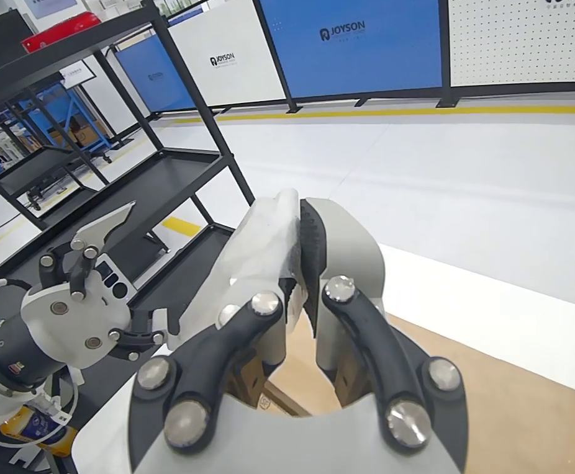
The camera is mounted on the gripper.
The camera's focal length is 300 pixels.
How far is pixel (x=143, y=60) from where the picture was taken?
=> About 297 centimeters
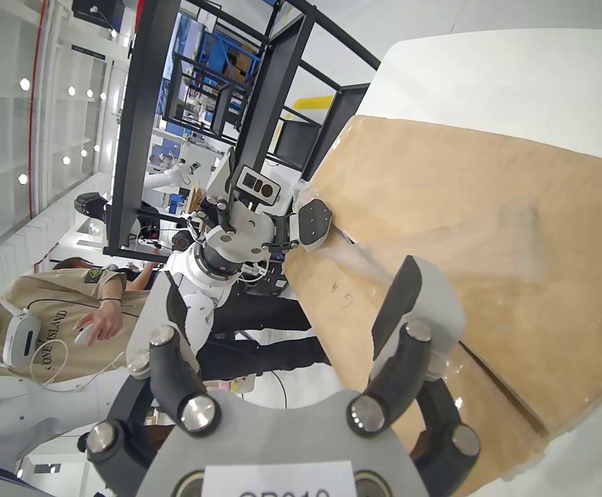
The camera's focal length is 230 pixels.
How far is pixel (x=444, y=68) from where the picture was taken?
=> About 35 centimeters
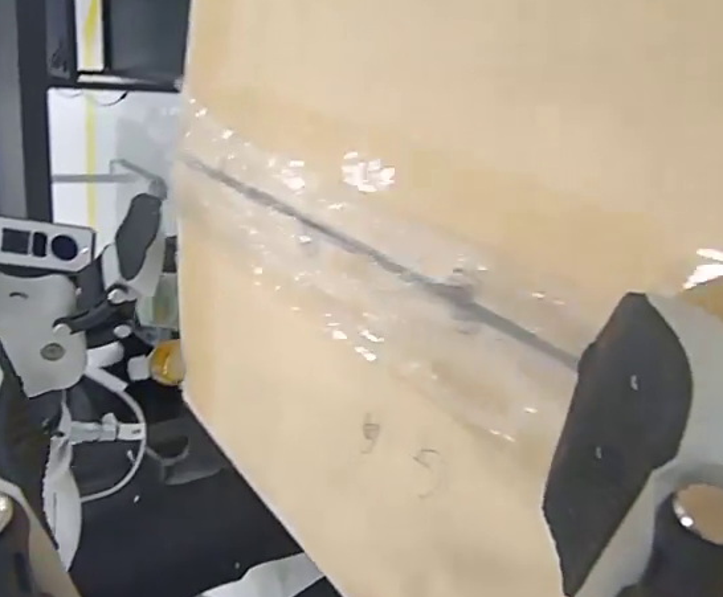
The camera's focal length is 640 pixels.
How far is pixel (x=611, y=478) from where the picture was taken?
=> About 9 centimeters
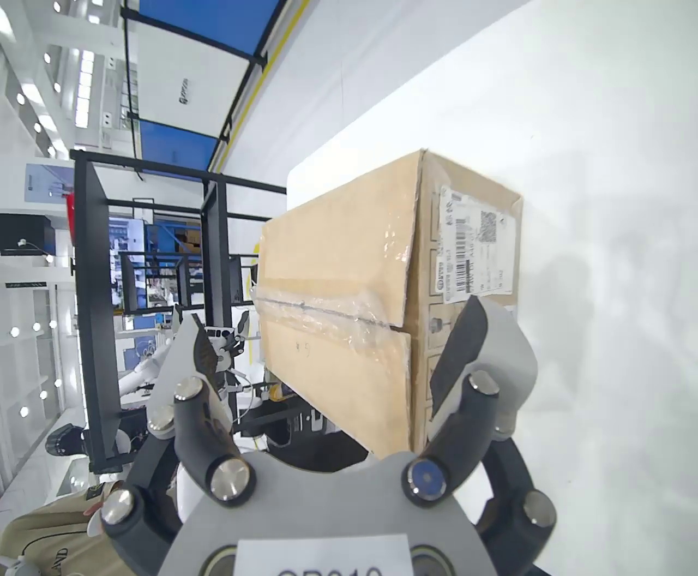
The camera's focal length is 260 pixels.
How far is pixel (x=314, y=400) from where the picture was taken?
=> About 30 centimeters
